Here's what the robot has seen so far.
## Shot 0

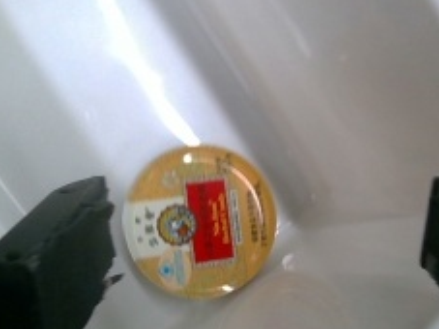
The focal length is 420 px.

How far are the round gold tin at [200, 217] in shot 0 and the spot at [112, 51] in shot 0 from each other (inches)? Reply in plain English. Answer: About 3.6 in apart.
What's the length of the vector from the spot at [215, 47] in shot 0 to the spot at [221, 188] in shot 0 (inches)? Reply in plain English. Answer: Around 2.9 in, point to point.
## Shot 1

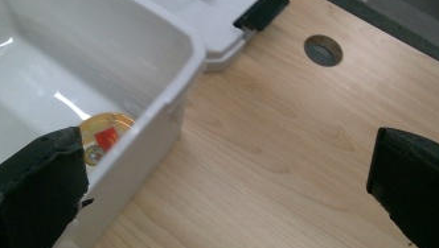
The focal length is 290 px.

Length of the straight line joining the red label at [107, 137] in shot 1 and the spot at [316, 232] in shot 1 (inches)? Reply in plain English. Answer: Roughly 7.9 in.
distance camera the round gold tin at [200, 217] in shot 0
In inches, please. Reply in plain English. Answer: Depth: 7.9 in.
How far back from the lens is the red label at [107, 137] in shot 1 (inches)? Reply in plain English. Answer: About 9.6 in.
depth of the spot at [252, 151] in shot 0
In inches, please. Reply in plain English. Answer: Somewhere near 8.6 in.
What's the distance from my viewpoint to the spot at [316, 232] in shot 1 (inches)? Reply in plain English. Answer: I'd say 10.3 in.
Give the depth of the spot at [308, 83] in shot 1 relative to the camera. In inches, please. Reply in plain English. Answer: Approximately 13.0 in.
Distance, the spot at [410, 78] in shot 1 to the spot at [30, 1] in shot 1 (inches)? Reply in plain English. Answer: ~16.9 in
